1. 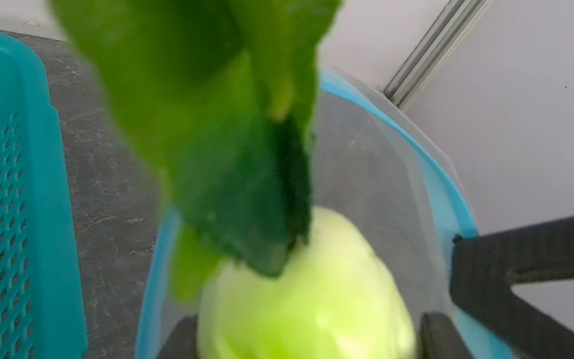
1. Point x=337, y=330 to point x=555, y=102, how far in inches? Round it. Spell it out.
twenty-four inches
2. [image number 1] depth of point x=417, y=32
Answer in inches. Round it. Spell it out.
twenty-eight inches
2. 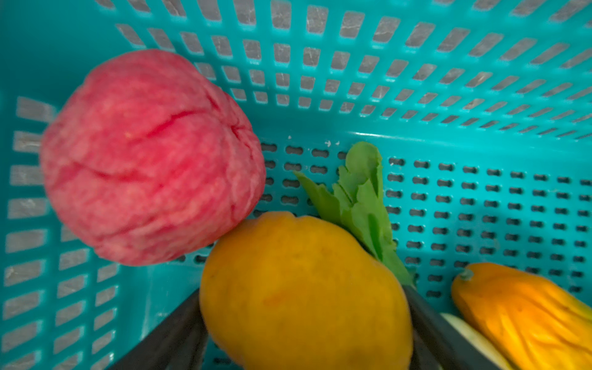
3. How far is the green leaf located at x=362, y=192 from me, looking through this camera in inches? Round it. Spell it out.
four inches
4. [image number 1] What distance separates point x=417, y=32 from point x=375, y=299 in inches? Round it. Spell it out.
twenty-seven inches
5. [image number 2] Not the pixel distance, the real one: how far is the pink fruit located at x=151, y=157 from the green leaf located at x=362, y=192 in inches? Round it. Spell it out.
four inches
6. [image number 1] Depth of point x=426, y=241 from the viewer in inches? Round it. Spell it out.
five inches
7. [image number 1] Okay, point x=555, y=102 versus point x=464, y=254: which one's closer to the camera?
point x=464, y=254
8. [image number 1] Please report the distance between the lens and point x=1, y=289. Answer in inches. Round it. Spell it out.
eleven inches
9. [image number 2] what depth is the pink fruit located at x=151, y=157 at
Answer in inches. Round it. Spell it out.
two inches
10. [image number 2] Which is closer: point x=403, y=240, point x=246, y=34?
point x=246, y=34
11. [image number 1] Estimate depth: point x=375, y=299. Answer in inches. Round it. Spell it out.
three inches
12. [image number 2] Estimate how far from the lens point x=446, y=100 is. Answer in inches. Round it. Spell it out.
four inches
